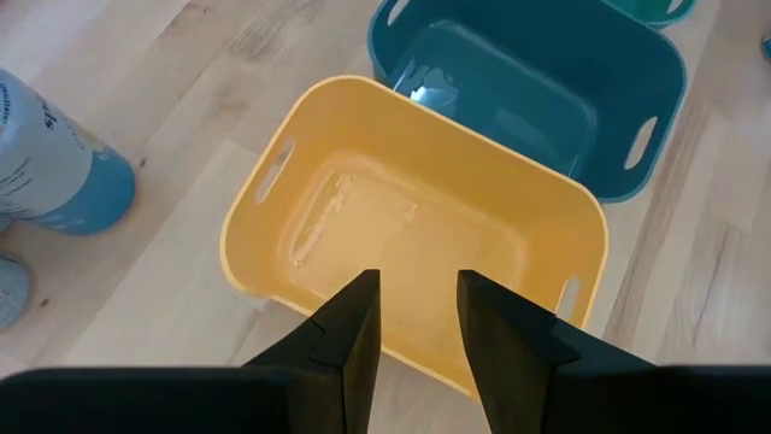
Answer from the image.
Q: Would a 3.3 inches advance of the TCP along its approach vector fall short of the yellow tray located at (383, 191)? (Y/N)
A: Y
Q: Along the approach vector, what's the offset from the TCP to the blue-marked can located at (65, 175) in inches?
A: Around 4.2 inches to go.
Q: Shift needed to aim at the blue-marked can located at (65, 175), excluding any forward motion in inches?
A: About 7.3 inches to the left and 0.3 inches up.
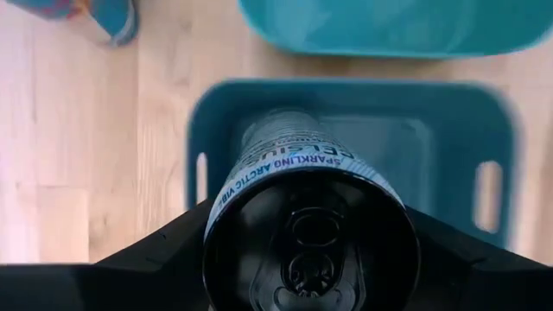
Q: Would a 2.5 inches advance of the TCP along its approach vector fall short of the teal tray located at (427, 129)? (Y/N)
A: Y
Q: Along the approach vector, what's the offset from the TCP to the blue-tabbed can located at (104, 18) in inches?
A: Around 5.2 inches to go.
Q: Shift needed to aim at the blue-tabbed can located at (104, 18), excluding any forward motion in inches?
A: About 5.5 inches to the left and 3.3 inches up.
